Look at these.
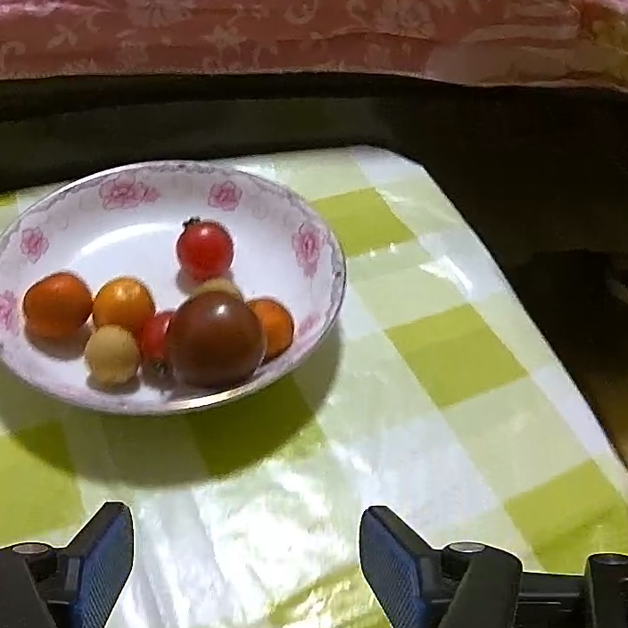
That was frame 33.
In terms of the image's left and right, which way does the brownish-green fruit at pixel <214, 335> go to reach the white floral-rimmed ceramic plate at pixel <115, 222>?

left

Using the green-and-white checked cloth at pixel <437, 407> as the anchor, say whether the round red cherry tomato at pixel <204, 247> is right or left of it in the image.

left

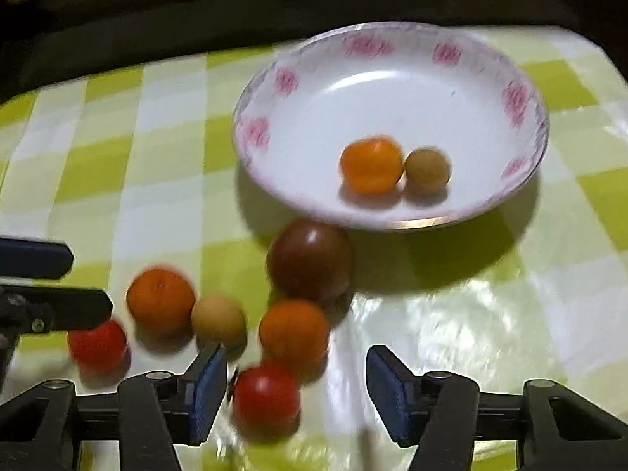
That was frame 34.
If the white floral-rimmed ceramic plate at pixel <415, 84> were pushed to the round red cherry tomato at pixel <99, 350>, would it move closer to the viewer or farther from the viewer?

closer

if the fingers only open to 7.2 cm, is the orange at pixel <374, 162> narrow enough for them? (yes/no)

Yes

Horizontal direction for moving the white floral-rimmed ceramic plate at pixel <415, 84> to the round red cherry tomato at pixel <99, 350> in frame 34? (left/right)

left

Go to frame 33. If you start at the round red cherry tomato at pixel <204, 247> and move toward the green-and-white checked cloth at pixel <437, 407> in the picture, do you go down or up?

down

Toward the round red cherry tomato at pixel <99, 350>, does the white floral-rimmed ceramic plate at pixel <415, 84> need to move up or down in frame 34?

down

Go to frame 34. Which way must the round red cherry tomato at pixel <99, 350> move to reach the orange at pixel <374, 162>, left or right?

right

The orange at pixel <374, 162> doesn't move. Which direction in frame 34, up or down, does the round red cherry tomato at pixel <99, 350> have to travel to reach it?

up

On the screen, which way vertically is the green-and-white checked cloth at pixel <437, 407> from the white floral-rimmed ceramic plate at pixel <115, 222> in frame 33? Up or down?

down

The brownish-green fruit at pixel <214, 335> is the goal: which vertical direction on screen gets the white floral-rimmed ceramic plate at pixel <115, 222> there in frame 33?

down

